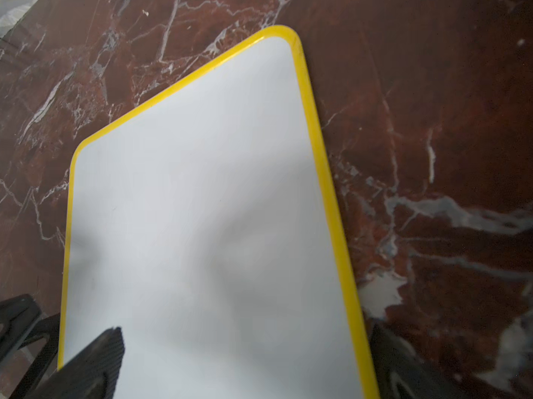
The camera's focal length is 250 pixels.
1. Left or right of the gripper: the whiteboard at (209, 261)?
left
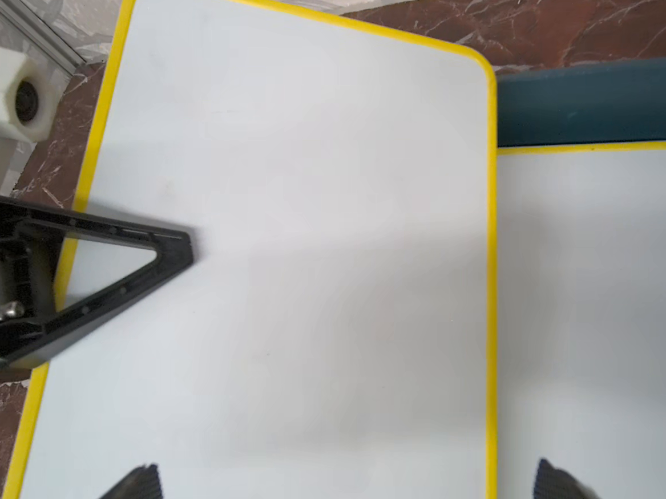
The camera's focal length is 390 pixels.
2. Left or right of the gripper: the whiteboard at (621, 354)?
right
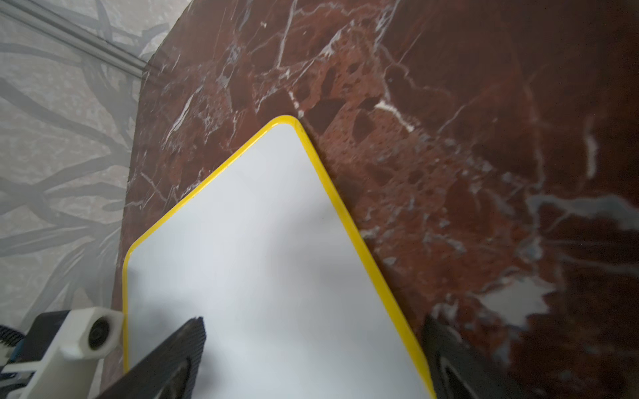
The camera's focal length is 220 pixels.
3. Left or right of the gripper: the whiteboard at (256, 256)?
left
